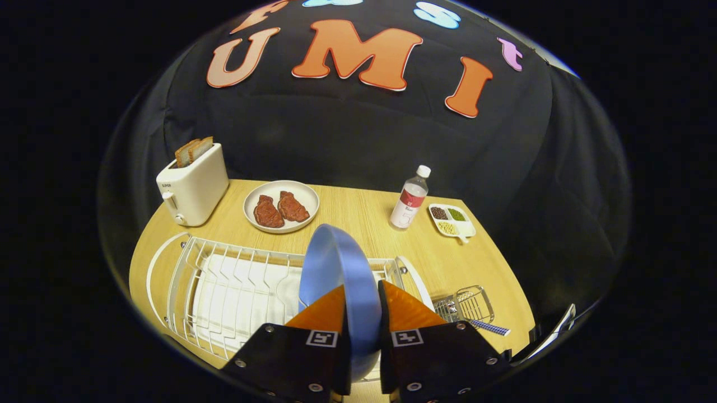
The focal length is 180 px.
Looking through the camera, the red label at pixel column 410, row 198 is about 39 cm away.
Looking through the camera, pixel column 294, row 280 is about 28 cm away.
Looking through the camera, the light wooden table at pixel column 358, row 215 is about 48 cm away.
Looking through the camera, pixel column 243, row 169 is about 55 cm away.
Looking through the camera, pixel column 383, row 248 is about 39 cm away.
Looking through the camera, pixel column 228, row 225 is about 34 cm away.
